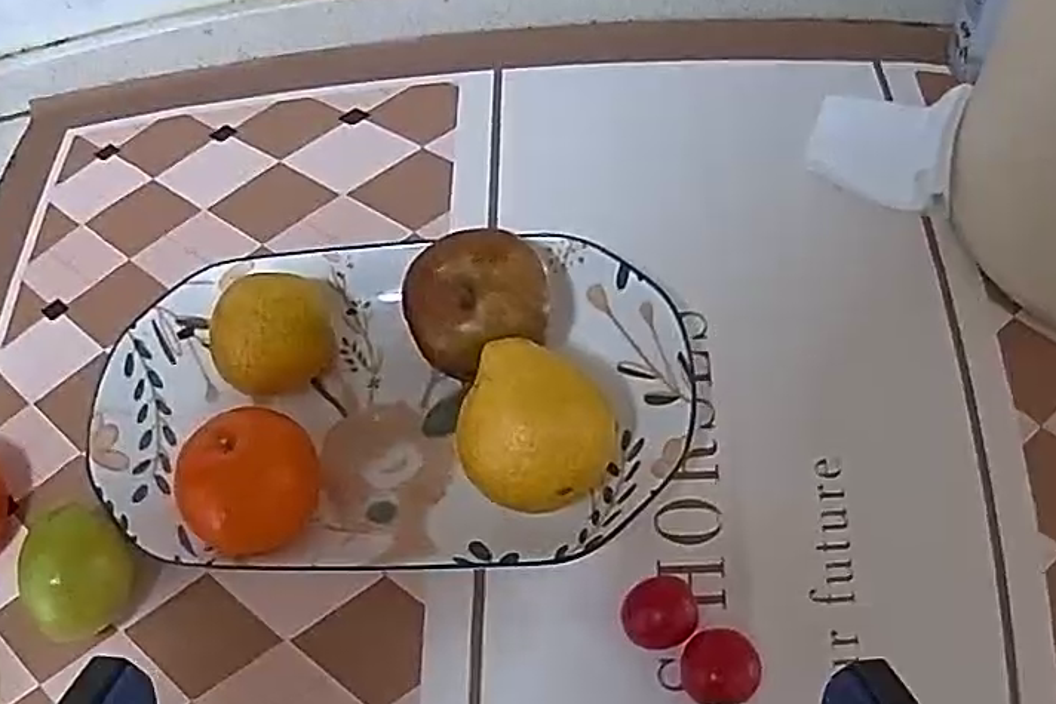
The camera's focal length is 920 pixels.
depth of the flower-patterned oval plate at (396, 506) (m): 0.39
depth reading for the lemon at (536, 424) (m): 0.34
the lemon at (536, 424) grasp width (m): 0.06
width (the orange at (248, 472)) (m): 0.06
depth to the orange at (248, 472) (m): 0.35
